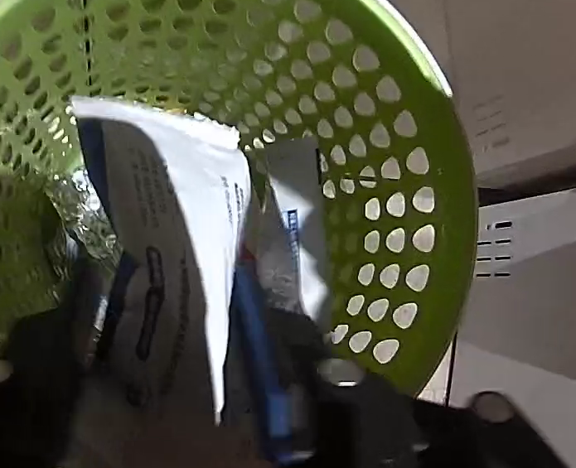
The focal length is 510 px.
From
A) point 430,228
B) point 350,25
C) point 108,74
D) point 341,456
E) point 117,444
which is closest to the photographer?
point 341,456

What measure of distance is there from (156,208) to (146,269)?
14 millimetres

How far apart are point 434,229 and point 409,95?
0.232 ft

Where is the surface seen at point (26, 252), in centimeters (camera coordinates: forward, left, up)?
(31.4, 17.4, -1.6)

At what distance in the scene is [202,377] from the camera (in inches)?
3.98

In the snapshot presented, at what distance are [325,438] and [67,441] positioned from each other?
0.133ft

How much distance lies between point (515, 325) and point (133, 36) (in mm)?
857

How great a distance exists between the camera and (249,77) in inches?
13.31

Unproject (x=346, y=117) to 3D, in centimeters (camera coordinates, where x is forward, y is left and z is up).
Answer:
(31.4, -3.8, 7.1)

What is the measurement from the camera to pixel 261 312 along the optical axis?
0.104m

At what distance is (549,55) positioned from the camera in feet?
1.209

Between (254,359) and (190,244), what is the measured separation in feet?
0.088

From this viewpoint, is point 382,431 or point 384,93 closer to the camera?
point 382,431

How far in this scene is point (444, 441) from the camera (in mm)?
80

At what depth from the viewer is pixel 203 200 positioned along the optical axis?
0.108m

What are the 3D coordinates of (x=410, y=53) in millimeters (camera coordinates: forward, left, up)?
(242, -65, 87)

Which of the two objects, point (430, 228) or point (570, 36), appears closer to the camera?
point (430, 228)

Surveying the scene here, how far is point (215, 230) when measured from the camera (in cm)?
10.7

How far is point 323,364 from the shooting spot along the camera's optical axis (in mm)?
89

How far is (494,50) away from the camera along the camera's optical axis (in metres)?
0.370

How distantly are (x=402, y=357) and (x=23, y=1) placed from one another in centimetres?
24.6

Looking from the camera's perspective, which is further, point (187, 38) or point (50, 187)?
point (50, 187)

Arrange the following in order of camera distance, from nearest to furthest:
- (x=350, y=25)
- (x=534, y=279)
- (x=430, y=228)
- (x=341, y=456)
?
(x=341, y=456)
(x=350, y=25)
(x=430, y=228)
(x=534, y=279)
